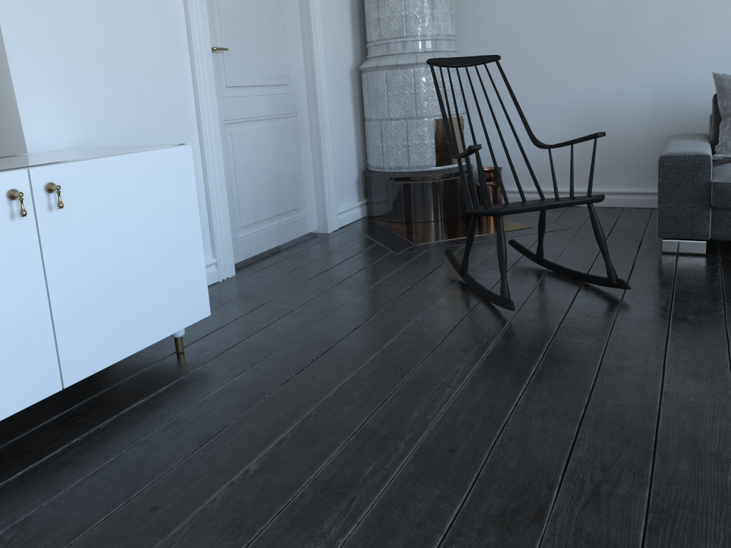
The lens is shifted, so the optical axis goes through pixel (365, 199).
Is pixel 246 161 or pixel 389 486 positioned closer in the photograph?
pixel 389 486

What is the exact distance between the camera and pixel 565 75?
165 inches

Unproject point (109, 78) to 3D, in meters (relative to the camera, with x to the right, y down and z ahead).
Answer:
(-1.03, -0.48, 2.52)

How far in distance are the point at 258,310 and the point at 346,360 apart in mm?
680

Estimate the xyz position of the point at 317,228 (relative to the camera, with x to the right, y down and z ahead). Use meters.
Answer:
(-0.31, 0.19, 4.01)

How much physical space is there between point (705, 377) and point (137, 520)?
1531 millimetres

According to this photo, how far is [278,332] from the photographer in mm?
2357

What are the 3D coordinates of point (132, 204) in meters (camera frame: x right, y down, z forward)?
(-0.71, 0.02, 1.93)

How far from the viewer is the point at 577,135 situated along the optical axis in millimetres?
4216

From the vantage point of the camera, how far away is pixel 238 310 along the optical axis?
2.65 m

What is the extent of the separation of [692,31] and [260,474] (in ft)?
11.9

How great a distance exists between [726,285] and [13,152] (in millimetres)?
2719

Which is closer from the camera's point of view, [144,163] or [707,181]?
[144,163]

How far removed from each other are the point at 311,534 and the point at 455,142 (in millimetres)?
1906

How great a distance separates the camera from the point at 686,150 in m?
2.96

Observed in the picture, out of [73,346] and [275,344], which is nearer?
[73,346]

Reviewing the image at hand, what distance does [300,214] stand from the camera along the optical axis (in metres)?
3.85

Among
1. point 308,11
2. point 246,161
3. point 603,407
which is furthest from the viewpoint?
point 308,11

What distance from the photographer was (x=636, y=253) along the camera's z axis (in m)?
3.07

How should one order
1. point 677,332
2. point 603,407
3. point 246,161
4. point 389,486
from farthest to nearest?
point 246,161 → point 677,332 → point 603,407 → point 389,486

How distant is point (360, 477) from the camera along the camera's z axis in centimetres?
144

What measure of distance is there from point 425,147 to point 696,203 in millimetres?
1660

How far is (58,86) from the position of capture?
7.60ft
